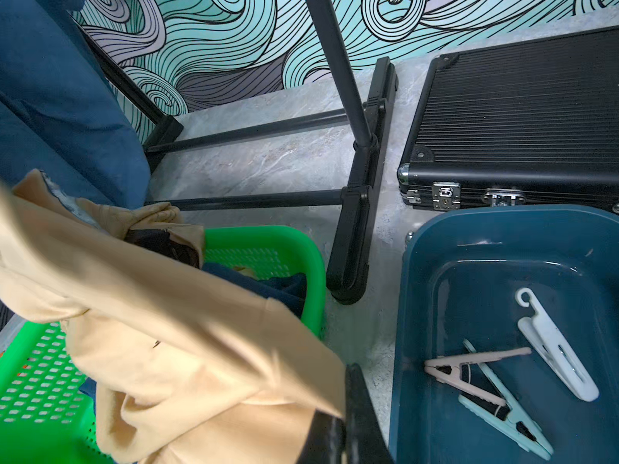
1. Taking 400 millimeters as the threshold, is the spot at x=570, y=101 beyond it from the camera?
no
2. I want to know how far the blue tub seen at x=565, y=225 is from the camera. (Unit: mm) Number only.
180
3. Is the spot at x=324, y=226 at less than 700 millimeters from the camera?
yes
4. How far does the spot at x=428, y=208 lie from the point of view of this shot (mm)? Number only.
290
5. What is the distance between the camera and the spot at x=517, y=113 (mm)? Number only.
237
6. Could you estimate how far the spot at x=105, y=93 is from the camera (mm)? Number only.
494
